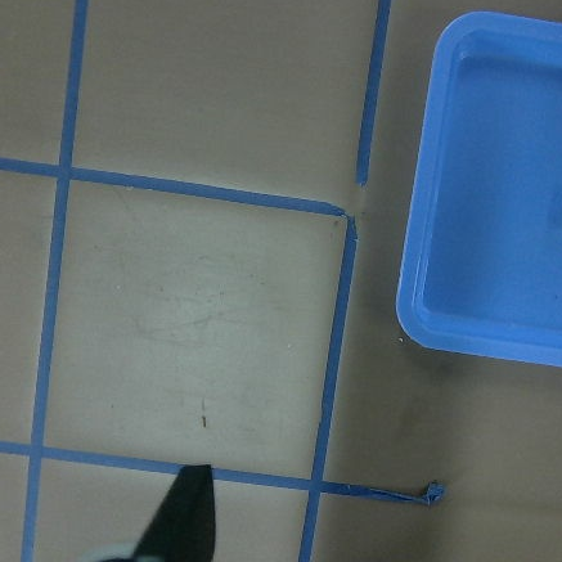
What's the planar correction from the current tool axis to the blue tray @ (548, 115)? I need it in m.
0.150 meters right and 0.138 meters up
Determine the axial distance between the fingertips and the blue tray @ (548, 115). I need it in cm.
35.2 centimeters
